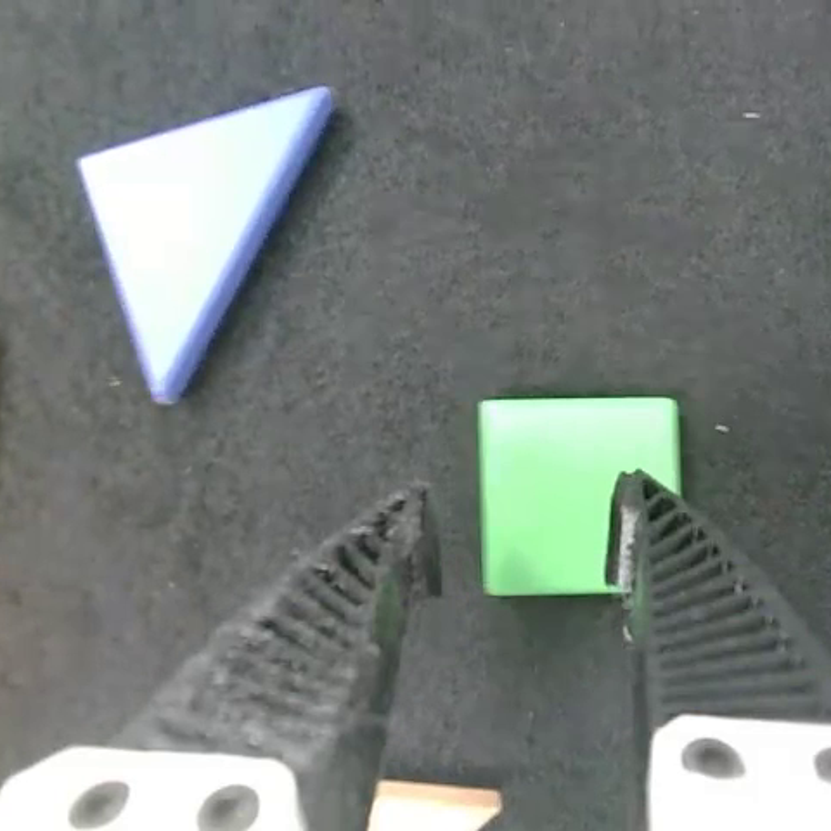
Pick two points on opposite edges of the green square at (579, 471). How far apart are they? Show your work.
Real size ≈ 3.5 cm
Edge pixels: (579, 399), (579, 592)
Size in the image = 592 - 399 = 193 px
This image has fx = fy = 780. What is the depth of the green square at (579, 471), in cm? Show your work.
Depth = focal length · real size / size in the image = 780 · 3.5 / 193 = 14.1 cm
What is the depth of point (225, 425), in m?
0.151
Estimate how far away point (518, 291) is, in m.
0.154
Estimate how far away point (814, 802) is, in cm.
7.3
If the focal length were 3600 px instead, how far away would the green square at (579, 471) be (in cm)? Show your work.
Depth = focal length · real size / size in the image = 3600 · 3.5 / 193 = 65.3 cm
